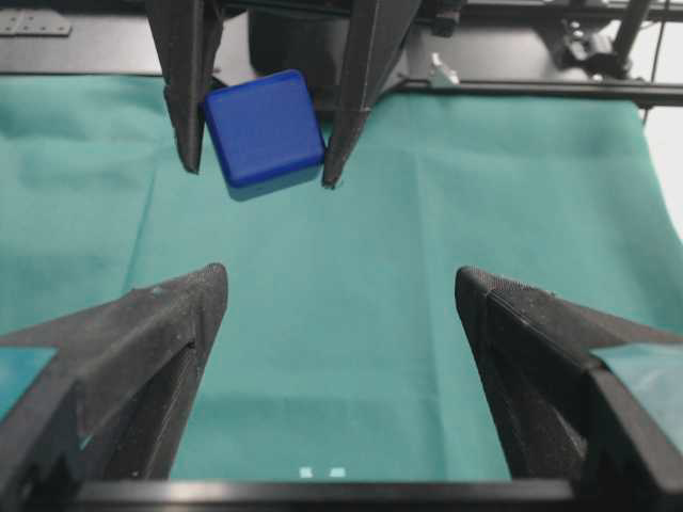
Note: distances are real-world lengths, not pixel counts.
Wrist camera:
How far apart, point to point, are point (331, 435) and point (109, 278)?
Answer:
21.4 cm
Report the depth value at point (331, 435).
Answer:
45.1 cm
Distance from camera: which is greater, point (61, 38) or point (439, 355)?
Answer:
Point (61, 38)
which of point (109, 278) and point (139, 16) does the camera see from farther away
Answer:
Point (139, 16)
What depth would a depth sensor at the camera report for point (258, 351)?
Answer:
49.1 cm
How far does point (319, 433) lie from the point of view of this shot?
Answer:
45.1 cm
